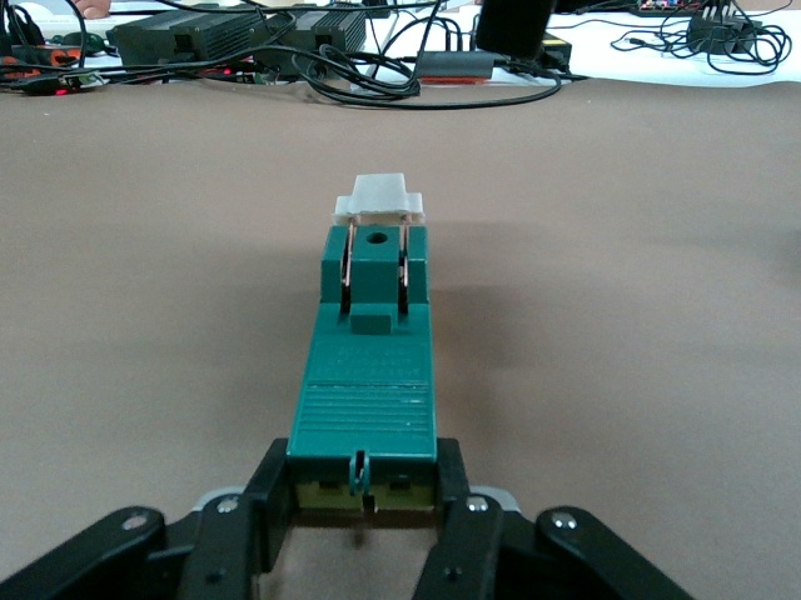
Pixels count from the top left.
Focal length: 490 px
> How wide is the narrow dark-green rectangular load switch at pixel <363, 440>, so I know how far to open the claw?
Roughly 4.2 cm.
